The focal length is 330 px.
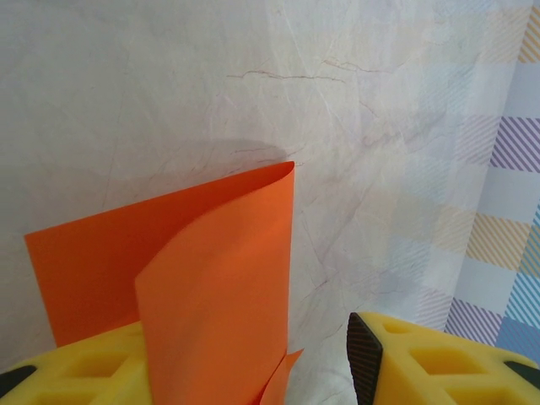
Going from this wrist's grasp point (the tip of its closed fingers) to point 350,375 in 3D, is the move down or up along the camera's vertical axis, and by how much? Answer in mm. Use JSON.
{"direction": "down", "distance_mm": 105}

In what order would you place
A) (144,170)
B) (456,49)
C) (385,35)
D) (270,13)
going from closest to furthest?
1. (144,170)
2. (270,13)
3. (385,35)
4. (456,49)

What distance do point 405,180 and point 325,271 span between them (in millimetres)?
113

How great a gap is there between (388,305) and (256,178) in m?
0.233

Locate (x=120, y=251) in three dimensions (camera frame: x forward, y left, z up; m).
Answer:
(0.093, 0.041, -0.013)

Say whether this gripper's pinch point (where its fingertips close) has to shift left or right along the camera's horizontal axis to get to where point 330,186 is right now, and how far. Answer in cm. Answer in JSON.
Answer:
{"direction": "right", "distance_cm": 3.3}

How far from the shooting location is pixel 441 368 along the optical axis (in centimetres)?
7.1

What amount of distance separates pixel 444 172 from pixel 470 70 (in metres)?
0.100

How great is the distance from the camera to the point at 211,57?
100 millimetres

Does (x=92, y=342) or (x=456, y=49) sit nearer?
(x=92, y=342)

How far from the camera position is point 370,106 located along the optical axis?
182mm

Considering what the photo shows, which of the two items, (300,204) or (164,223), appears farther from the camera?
(300,204)

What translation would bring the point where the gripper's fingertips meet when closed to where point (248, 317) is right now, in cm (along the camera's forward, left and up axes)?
(4.1, 0.8, -1.1)

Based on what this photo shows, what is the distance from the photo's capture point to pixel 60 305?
84 mm

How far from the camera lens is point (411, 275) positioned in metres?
0.334

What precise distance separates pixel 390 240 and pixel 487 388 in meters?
0.212

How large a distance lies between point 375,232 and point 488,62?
0.911 ft

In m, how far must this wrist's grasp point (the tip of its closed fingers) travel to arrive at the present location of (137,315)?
0.041

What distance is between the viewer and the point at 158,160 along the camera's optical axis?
0.095 meters

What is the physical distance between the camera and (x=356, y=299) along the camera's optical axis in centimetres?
23.7

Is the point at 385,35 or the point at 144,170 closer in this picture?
the point at 144,170

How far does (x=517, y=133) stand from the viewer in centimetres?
56.5

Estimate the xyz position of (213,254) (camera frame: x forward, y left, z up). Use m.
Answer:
(0.107, 0.017, -0.016)

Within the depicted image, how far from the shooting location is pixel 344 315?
0.747 feet

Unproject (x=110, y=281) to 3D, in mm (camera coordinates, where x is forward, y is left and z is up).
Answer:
(92, 43, -22)

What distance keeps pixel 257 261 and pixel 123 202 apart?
0.058 m

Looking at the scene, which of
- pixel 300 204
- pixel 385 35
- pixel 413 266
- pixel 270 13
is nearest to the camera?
pixel 270 13
